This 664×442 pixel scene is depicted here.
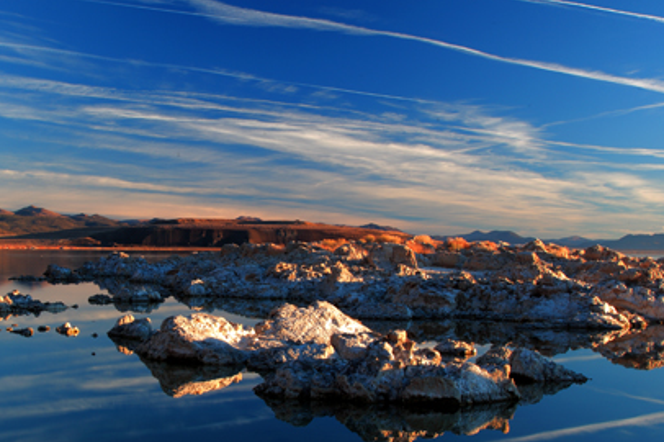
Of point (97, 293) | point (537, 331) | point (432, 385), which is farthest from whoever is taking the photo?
point (97, 293)

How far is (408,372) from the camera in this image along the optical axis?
8.25 meters

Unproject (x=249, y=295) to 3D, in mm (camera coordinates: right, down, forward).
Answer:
(-2752, 2485, 22020)

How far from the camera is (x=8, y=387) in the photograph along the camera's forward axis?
25.3ft

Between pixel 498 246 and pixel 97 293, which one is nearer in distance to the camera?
pixel 97 293

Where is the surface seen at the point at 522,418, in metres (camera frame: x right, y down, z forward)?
(2.08, 2.22, 7.83)

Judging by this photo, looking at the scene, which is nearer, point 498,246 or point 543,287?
point 543,287

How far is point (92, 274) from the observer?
30557 mm

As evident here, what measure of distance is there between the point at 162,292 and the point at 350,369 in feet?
53.0

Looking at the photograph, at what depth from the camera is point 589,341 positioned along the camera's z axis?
14616 millimetres

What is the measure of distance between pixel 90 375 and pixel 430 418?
4472 mm

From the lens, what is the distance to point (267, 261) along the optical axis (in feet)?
95.1

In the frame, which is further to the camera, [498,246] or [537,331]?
[498,246]

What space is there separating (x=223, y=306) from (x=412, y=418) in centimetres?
1191

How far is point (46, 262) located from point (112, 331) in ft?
102

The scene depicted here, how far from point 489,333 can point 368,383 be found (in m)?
7.60

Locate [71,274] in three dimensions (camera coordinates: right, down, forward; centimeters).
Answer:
(-1154, 235, 2840)

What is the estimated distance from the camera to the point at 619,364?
38.6 feet

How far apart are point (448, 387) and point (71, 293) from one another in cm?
1618

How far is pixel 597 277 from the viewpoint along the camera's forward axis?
76.0 feet

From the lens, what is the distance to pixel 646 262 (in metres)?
26.7

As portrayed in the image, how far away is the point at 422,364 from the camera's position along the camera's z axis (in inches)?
328

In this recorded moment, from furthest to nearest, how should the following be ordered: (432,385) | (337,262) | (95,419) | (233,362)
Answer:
1. (337,262)
2. (233,362)
3. (432,385)
4. (95,419)
